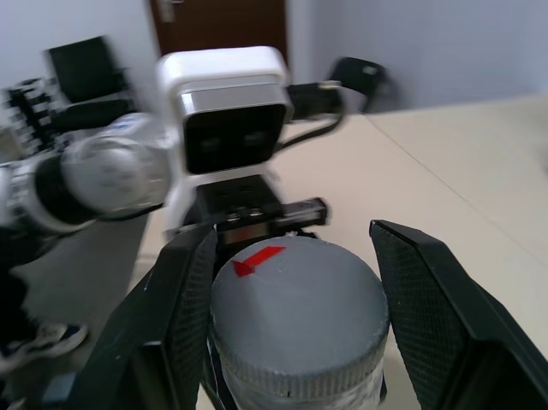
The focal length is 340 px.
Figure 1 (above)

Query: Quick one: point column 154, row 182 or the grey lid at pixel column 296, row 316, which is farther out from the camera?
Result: Point column 154, row 182
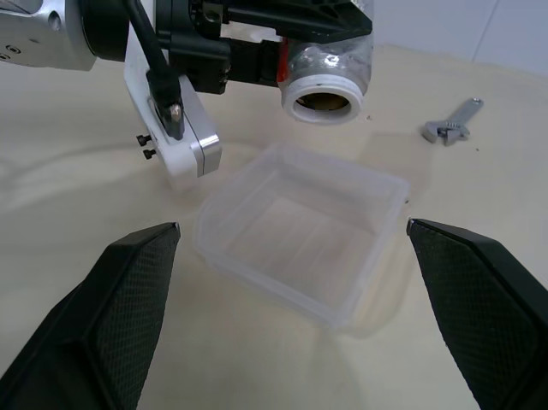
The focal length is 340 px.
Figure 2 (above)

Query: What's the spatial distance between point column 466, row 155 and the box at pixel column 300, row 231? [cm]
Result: 20.3 centimeters
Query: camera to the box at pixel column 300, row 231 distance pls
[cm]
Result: 24.7 centimeters
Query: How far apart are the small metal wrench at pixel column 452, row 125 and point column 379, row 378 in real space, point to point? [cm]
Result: 29.2 centimeters
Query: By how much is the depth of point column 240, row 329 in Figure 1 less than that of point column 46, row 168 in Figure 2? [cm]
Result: 20.8 centimeters
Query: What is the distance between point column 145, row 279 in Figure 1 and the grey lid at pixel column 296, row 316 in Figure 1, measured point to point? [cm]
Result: 3.8 centimeters
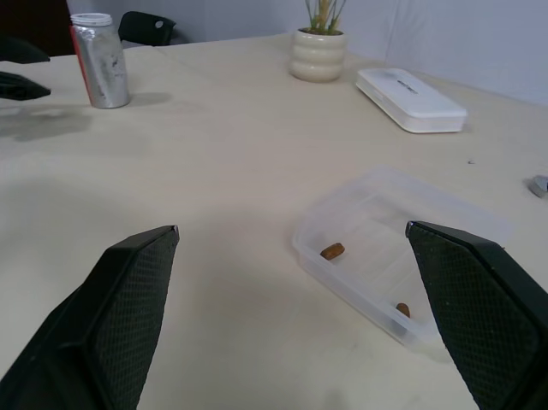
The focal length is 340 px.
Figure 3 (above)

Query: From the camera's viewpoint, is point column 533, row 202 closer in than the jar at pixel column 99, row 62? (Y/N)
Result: Y
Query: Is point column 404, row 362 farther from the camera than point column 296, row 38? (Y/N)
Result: N
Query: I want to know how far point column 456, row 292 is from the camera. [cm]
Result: 7.7 centimeters
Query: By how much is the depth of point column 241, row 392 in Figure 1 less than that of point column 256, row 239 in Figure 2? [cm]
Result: 15.4 centimeters
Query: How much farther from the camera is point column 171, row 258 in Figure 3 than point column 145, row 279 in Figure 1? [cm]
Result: 2.7 centimeters
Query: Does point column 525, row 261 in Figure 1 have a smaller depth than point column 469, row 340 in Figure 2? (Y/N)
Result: N
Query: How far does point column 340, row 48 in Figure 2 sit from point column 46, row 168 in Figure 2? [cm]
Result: 27.0 centimeters
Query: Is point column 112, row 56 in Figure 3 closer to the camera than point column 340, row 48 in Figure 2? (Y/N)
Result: N
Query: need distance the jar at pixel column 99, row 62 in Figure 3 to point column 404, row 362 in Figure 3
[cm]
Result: 44.2 centimeters
